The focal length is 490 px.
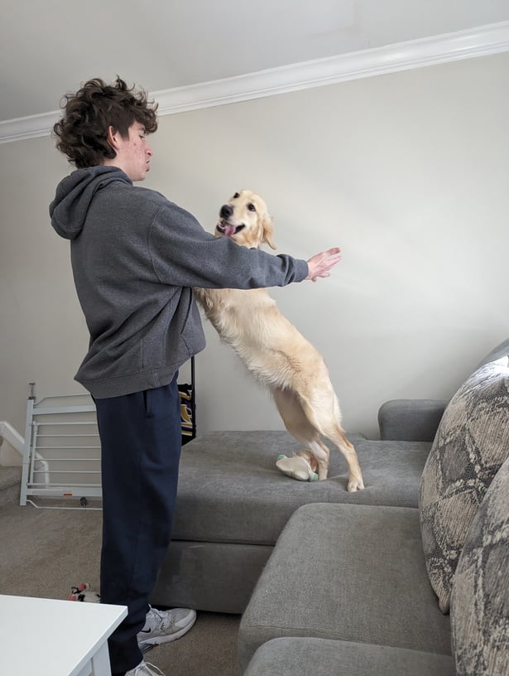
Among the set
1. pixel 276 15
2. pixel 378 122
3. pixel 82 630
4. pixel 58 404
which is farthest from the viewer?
pixel 58 404

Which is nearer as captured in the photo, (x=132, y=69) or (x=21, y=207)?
(x=132, y=69)

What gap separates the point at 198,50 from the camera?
2.53m

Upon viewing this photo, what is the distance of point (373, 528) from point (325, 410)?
25.5 inches

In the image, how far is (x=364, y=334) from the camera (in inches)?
109

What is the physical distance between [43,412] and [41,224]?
1256 mm

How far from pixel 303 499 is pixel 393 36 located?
228 cm

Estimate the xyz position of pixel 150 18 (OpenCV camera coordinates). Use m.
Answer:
(-0.47, -1.44, 2.23)

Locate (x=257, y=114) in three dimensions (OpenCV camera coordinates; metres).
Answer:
(0.02, -1.29, 2.86)

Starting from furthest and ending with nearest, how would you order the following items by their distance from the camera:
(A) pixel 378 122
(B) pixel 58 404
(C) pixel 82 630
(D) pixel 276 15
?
(B) pixel 58 404
(A) pixel 378 122
(D) pixel 276 15
(C) pixel 82 630

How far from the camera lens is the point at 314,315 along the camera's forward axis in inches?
112

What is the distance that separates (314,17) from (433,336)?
1.68m

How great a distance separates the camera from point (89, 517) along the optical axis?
9.25 feet

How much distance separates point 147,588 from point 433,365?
1.89 metres

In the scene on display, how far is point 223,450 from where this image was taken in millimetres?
2273

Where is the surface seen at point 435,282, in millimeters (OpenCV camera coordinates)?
(972, -295, 2645)

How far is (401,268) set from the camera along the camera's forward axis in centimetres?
269

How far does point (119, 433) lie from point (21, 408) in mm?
2439

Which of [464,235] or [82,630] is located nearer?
[82,630]

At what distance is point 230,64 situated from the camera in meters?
2.68

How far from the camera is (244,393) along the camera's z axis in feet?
9.77

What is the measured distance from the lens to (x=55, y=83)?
2785mm

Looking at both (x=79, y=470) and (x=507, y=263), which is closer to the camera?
(x=507, y=263)
